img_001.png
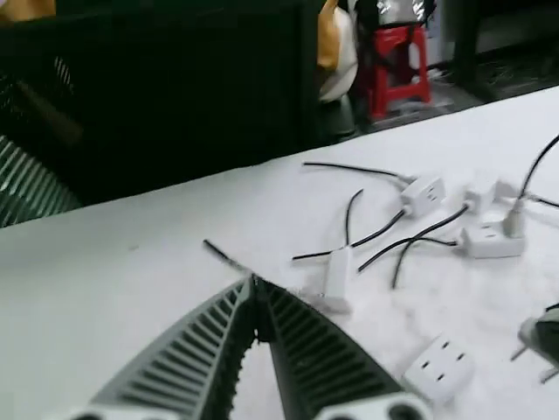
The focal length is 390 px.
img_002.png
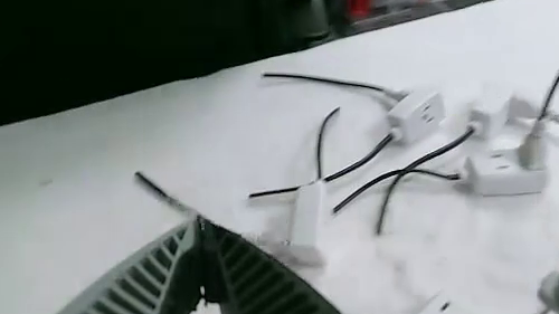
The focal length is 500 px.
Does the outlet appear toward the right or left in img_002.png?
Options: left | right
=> right
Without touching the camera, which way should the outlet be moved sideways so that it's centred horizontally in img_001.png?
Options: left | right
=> left
